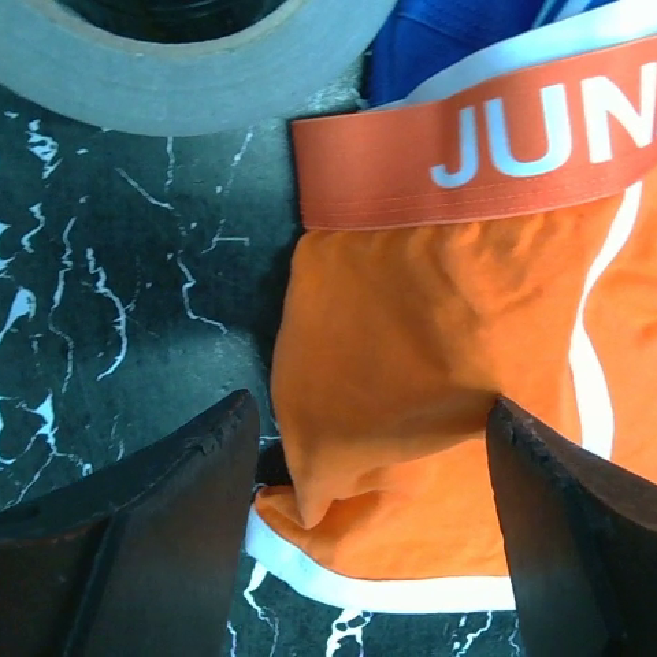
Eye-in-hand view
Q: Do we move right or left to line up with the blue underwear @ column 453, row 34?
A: right
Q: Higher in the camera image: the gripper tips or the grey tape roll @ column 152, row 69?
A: the grey tape roll @ column 152, row 69
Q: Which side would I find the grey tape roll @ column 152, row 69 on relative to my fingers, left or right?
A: left
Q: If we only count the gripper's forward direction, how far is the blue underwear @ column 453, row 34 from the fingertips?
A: 7.9 centimeters
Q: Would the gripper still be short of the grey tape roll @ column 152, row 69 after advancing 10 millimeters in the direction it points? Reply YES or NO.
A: YES
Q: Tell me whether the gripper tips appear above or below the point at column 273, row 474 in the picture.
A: above
